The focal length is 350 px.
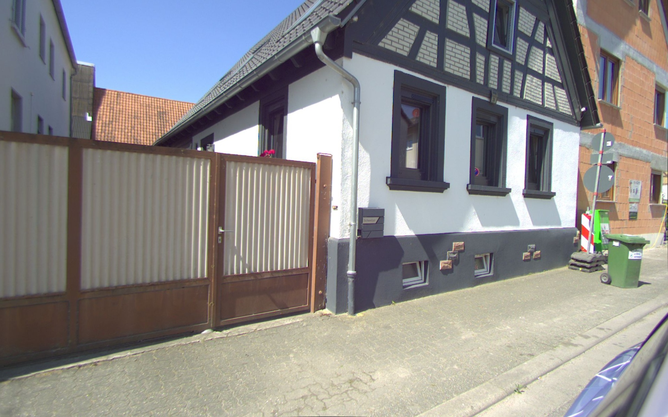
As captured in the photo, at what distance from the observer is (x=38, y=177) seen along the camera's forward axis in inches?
111

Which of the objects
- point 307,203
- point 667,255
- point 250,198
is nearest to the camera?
point 250,198

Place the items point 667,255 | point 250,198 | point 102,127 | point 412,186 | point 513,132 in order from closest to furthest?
point 250,198 → point 412,186 → point 513,132 → point 667,255 → point 102,127

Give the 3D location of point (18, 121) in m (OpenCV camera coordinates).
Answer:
(-6.81, -1.76, 7.57)

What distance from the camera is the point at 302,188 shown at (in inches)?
168

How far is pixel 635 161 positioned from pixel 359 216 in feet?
38.0

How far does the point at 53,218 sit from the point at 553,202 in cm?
852

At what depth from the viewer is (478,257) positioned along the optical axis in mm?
6377

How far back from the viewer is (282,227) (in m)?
4.12

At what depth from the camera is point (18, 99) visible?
24.8 feet

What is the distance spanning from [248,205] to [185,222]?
69cm

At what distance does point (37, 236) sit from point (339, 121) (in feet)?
10.5

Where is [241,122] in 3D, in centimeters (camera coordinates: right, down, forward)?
(-180, -163, 711)

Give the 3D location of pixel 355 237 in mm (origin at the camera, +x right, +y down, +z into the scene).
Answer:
(319, 397, 4268)

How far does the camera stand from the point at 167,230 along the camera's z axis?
3400mm

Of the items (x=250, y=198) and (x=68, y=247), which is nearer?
(x=68, y=247)

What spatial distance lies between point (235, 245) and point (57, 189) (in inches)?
64.2

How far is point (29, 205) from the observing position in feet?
9.20

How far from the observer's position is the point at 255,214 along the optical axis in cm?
393

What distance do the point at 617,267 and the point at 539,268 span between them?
1.24 metres

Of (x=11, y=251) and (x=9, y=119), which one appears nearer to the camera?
(x=11, y=251)

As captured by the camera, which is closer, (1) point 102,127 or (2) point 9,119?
(2) point 9,119

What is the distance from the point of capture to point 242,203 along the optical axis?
151 inches
